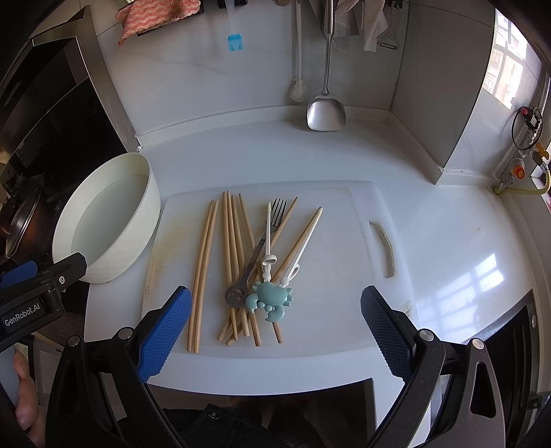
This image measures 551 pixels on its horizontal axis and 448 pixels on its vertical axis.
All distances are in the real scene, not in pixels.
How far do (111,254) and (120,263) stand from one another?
3.5cm

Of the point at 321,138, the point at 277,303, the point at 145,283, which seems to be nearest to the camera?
the point at 277,303

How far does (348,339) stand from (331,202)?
0.702 ft

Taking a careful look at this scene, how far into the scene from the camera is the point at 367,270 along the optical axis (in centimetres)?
27.7

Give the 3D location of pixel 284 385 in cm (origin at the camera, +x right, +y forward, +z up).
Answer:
(0.9, 21.1, -18.2)

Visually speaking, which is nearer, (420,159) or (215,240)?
(215,240)

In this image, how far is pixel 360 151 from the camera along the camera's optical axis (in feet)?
1.401

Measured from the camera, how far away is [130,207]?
353 millimetres

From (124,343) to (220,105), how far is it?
562 millimetres

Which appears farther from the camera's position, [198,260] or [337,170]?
[337,170]

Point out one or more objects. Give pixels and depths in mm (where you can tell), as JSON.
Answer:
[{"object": "pink cloth", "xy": [158, 13]}, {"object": "metal spatula", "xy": [325, 110], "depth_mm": 420}, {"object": "blue brush", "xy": [235, 43]}, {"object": "white tabletop", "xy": [464, 261]}, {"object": "fork", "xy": [261, 244], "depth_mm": 291}, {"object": "board", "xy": [344, 303], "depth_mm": 256}]

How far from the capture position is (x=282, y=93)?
0.454m

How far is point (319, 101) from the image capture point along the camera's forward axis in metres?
0.406

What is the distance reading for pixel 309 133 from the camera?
46.5 centimetres

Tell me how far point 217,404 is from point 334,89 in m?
0.679

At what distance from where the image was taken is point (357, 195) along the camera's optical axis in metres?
0.346

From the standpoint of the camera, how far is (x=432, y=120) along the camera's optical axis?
33.7 cm

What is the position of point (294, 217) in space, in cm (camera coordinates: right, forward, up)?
(2.7, 32.6, 2.6)
